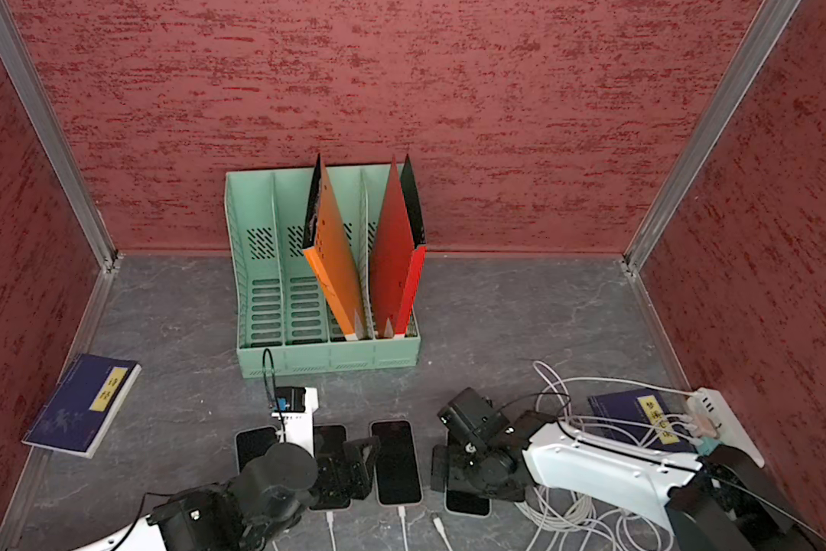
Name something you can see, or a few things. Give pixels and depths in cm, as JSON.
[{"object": "orange folder", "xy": [329, 254], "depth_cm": 85.8}, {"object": "green plastic file organizer", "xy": [287, 324], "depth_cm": 111.2}]
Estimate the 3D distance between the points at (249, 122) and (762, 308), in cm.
92.7
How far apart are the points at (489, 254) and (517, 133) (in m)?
0.305
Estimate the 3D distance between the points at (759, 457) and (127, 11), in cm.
124.3
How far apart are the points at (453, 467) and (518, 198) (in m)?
0.607
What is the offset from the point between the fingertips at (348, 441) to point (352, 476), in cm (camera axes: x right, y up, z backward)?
0.4, -1.7, 9.6
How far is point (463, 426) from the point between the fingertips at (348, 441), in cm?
15.6
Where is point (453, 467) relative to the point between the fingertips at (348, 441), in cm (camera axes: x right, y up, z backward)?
15.6, -5.4, -6.7
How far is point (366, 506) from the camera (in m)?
0.881
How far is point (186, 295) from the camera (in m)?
1.165
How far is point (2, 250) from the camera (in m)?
0.896
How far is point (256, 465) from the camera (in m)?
0.541
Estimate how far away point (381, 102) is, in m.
0.982
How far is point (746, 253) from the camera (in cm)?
94.2
